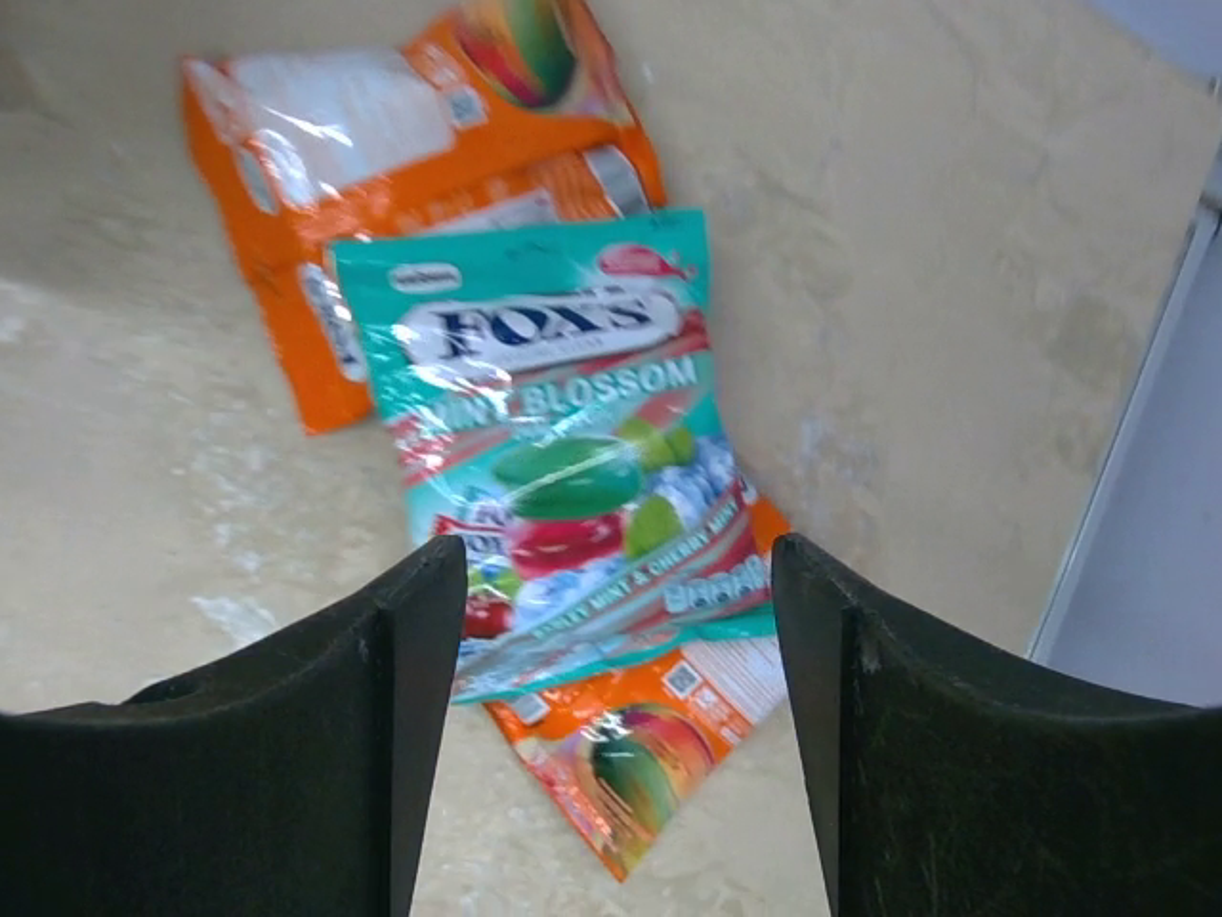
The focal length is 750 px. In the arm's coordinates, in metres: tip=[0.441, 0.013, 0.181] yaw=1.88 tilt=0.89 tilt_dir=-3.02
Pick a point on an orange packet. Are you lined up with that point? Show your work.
Orange packet: pixel (621, 744)
Spot straight below the gripper: (547, 507)
Gap right in the image: about 0.032 m
Gap up in the image: about -0.096 m
Image right, in the arm's axes = (cos(yaw), sin(yaw)) = (cos(1.88), sin(1.88)) = (-0.304, 0.953)
Image up, in the arm's axes = (-sin(yaw), cos(yaw)) = (-0.953, -0.304)
Move = gap right * image right + gap up * image up = 0.032 * (-0.304, 0.953) + (-0.096) * (-0.953, -0.304) = (0.082, 0.060) m
New position = tip + move = (0.441, 0.013) + (0.082, 0.060) = (0.523, 0.073) m
Distance to move = sqrt(0.082^2 + 0.060^2) = 0.102 m
Lined up (within 0.02 m)? 0.102 >= 0.02, so no
